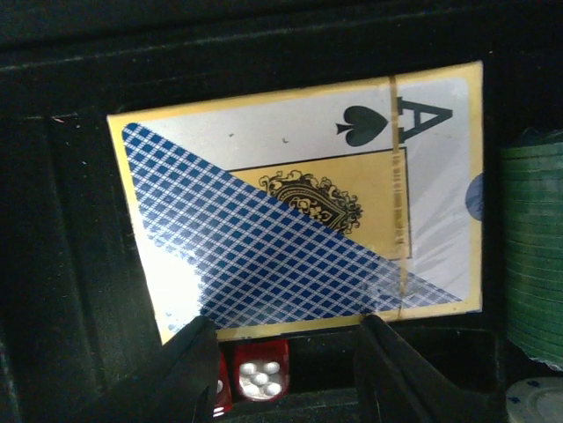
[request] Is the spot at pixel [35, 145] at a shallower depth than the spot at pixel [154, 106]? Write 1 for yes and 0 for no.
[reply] 0
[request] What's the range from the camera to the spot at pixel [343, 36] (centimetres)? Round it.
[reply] 8
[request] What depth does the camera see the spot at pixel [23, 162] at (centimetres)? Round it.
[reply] 11
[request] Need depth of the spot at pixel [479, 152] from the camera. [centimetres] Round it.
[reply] 8
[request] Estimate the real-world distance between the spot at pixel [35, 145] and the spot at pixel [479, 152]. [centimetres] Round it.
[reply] 13
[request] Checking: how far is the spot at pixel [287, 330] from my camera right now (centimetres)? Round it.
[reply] 9
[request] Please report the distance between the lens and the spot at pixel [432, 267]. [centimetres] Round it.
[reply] 9
